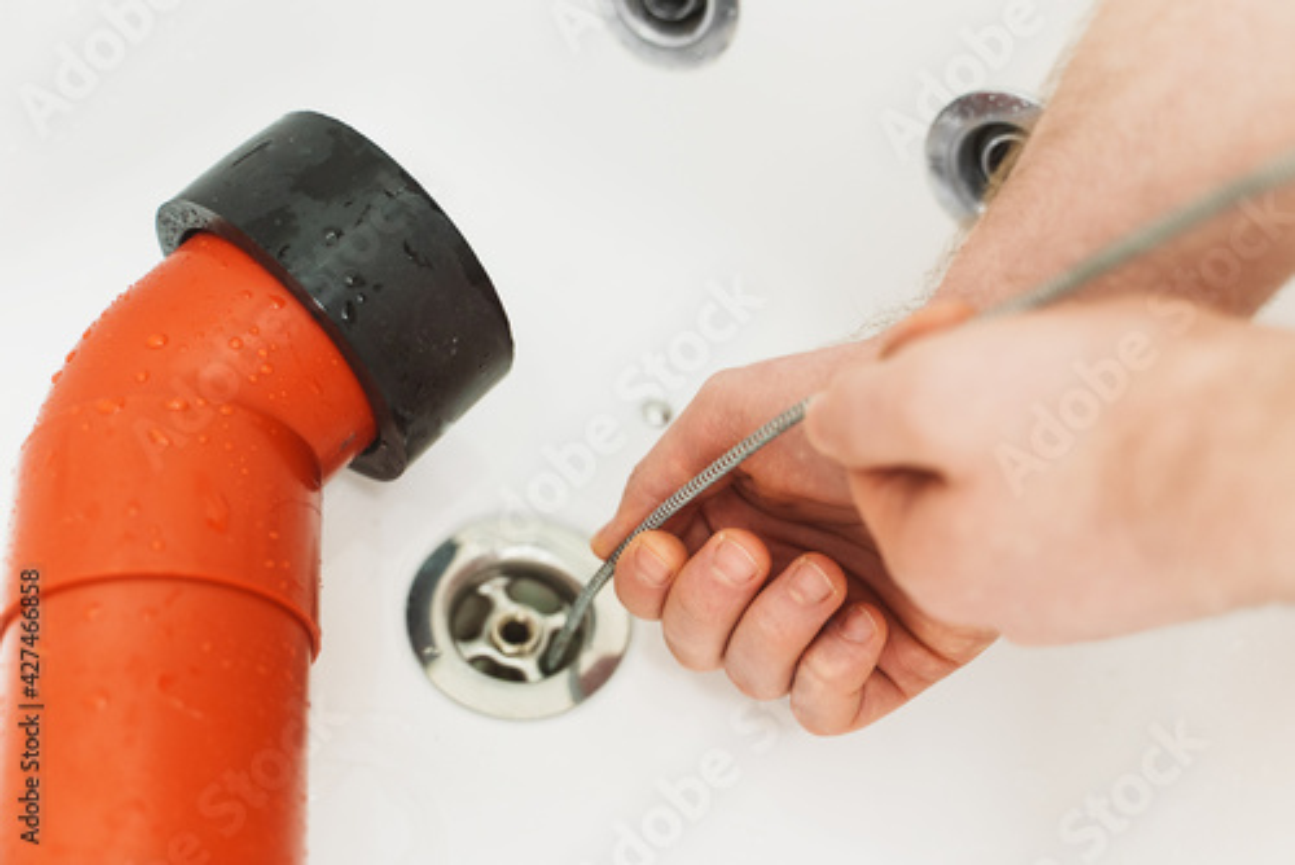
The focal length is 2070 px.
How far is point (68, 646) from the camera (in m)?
0.580
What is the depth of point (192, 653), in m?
0.584
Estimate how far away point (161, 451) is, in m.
0.607
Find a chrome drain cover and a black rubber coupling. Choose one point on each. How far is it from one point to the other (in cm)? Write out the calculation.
Chrome drain cover: pixel (511, 620), depth ≈ 77.9 cm
Black rubber coupling: pixel (361, 273), depth ≈ 65.5 cm
Difference across the image ≈ 12.7 cm
Depth difference = 77.9 - 65.5 = 12.4 cm
Straight-line distance = √(difference across the image² + depth difference²) = √(12.7² + 12.4²) = 17.7 cm
